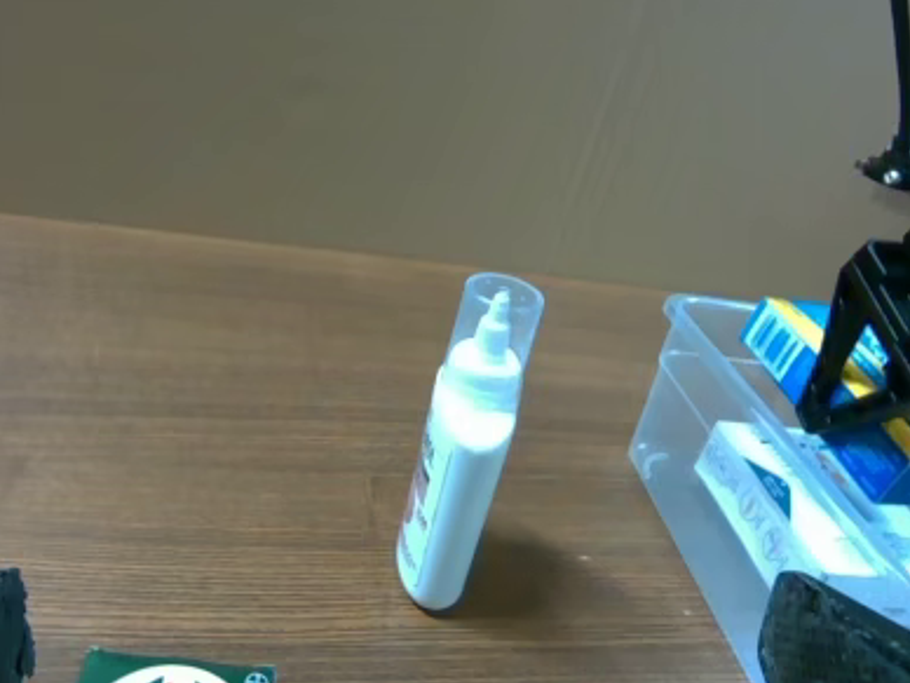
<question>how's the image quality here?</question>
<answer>it's well lit enough to make things out, but a bit soft and blurry, with the bottle's white parts looking overexposed.</answer>
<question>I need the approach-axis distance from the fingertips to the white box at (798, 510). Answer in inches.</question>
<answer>6.6 inches from the fingertips.</answer>
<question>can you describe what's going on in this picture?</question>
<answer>a white bottle with a pointed nozzle and a clear cap stands on a brown wood-grain table. to the right there's a clear plastic bin holding a blue and yellow box and a white box, with black gripper-like parts at the edges of the view. part of a green item with a white shape on it peeks in at the bottom.</answer>
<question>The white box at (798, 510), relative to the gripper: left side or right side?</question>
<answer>Hmm, right.</answer>
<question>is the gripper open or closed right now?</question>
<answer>looks open</answer>
